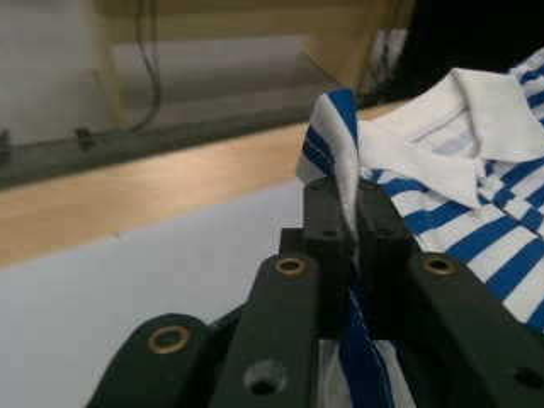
The distance from the camera to the point at (x=439, y=174) is 191 millimeters.
distance from the point at (x=211, y=184) to the point at (x=182, y=175) is roughly 28 millimeters
Looking through the camera, the point at (x=510, y=226) is about 184 millimeters away.
Measured from the camera, the point at (x=206, y=162) is 356 millimeters away.
The depth at the point at (x=182, y=175) is 339 millimeters.
The point at (x=211, y=184) is at a depth of 334 millimeters.
The point at (x=237, y=216) appears at a camera distance of 304 millimeters.
